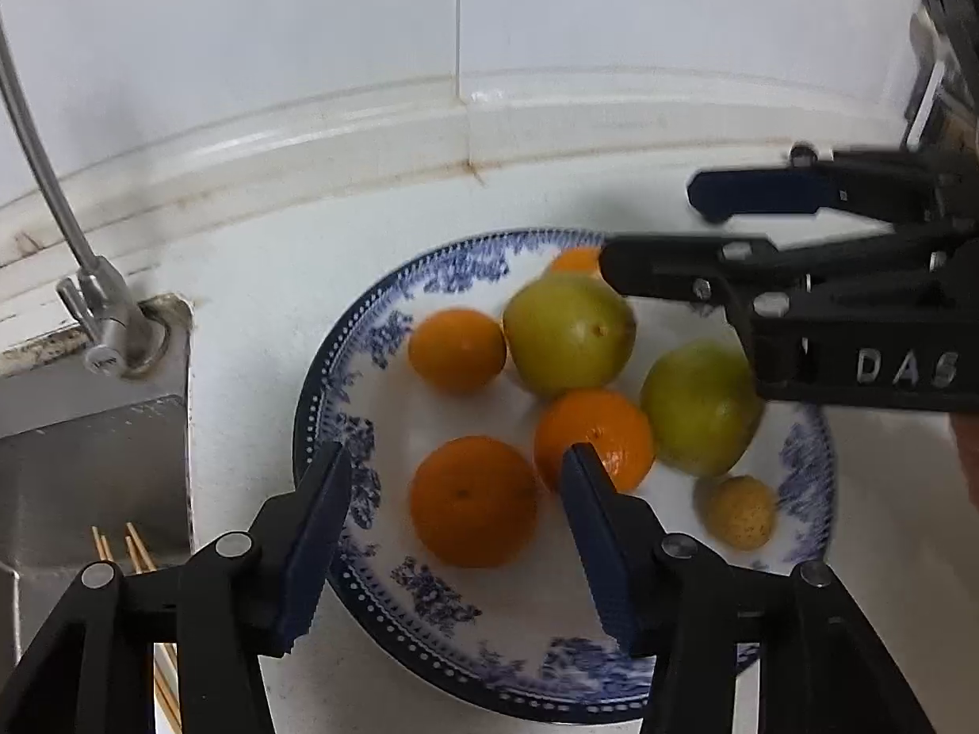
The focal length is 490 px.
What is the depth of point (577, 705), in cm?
10.5
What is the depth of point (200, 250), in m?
0.262
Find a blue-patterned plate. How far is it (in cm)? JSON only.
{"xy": [511, 640], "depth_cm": 12.4}
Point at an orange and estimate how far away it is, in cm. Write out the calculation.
Location: (472, 493)
Edges: (410, 501), (536, 501)
Apparent span = 536 - 410 = 126 px
Actual span ~ 3.7 cm
Distance = focal length * actual span / apparent span = 490 * 3.7 / 126 = 14.4 cm
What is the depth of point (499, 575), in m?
0.142
